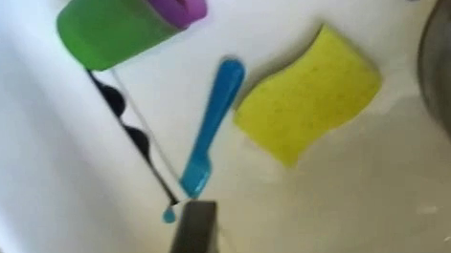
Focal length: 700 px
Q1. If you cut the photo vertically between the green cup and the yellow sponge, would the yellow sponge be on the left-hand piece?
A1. No

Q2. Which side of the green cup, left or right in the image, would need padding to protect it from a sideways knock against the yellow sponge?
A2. Right

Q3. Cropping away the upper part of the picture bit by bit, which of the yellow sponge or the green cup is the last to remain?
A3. The yellow sponge

